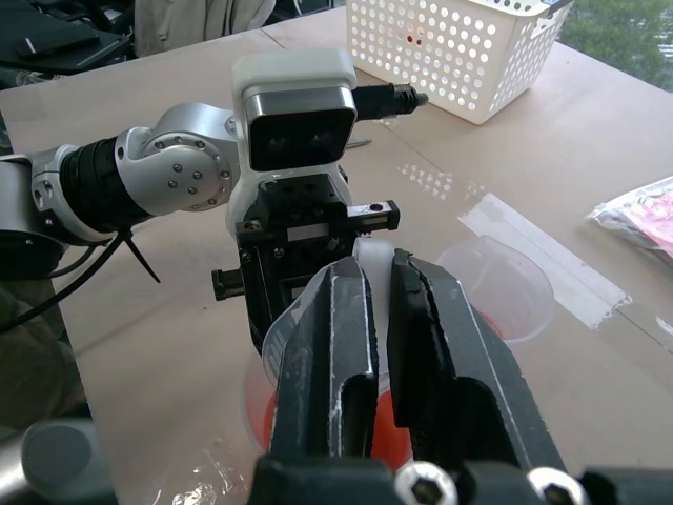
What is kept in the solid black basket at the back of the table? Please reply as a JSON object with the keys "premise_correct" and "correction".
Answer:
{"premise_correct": false, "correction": "The basket at the back of the table is white or cream and perforated with holes, not solid black."}
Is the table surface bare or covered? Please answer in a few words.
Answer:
Mostly bare, with some items
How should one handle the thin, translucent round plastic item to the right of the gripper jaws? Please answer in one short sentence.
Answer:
Grip it gently by its rim so that the thin plastic does not bend or crack.
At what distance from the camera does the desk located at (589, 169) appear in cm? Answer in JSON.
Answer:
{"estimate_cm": 42.1}
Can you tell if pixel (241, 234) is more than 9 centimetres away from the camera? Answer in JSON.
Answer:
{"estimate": true}
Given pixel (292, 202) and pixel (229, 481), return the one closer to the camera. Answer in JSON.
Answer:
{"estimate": "pixel (292, 202)"}
